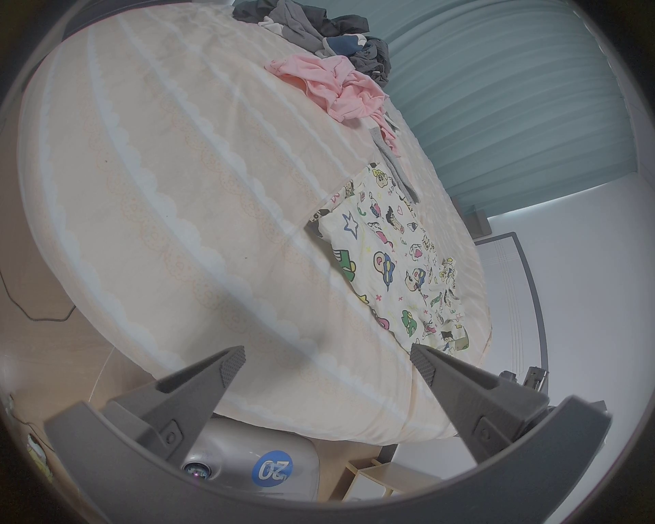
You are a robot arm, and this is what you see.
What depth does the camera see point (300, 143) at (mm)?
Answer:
Roughly 212 mm.
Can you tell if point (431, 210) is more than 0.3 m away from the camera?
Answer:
yes
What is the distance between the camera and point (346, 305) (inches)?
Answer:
It's roughly 7.9 in from the lens.
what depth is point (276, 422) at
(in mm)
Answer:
About 125 mm.
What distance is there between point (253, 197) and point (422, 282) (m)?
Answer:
The distance is about 0.351 m.
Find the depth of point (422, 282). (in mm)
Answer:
I'd estimate 348 mm.
